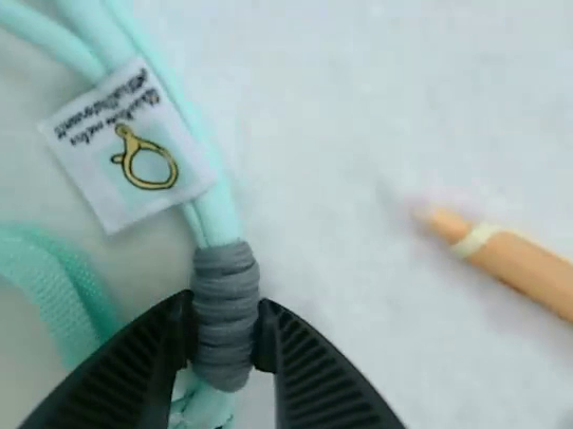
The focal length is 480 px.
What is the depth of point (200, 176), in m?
0.13
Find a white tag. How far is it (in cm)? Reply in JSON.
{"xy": [127, 148], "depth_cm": 12.6}
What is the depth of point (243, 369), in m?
0.13
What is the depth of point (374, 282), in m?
0.14
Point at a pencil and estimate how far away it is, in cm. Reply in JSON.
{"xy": [510, 265], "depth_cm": 13.0}
